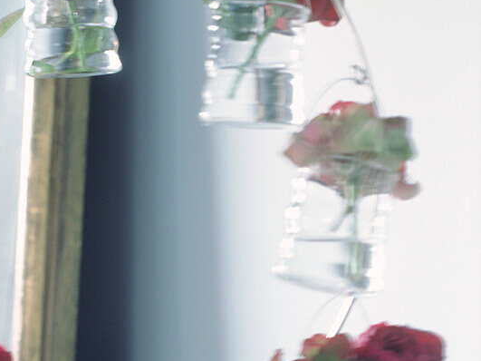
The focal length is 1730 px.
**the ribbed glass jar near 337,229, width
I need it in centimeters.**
Edge to edge, the ribbed glass jar near 337,229 spans 6.2 cm.

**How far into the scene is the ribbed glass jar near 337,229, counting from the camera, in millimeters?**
The z-distance from the camera to the ribbed glass jar near 337,229 is 1034 mm.

